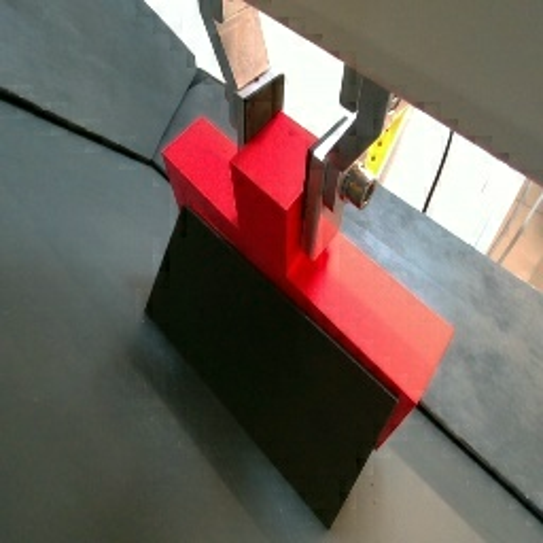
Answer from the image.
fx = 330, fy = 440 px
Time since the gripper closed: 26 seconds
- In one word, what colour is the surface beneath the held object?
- Grey
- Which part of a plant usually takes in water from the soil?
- The roots usually take in water from the soil.
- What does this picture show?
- A metal gripper is holding a red block-like piece with a flat black panel attached, above a dark grey surface.
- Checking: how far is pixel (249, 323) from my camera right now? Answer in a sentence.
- That's 14.8 cm.
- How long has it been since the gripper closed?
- 26 seconds
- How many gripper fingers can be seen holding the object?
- Two gripper fingers can be seen.
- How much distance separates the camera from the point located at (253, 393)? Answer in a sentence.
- I'd say 14.6 cm.
